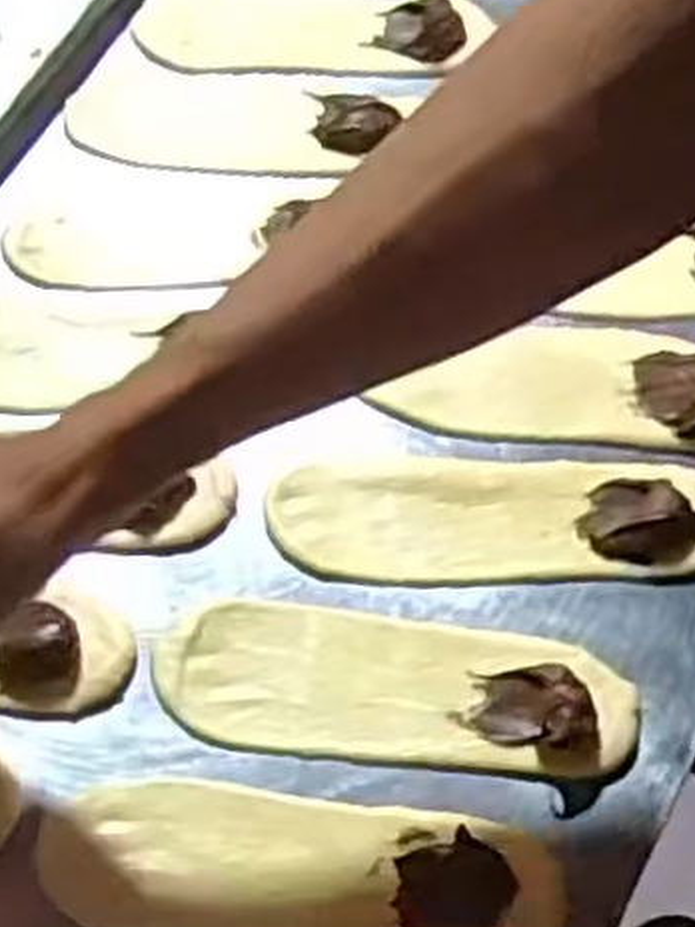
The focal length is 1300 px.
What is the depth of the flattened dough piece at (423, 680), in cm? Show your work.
Endpoints: (150, 665), (638, 714)
Physical size ≈ 20.8 cm
Apparent size = sqrt((638 - 150)^2 + (714 - 665)^2) = 490 px
Depth = focal length * physical size / apparent size = 1300 * 20.8 / 490 = 55.2 cm
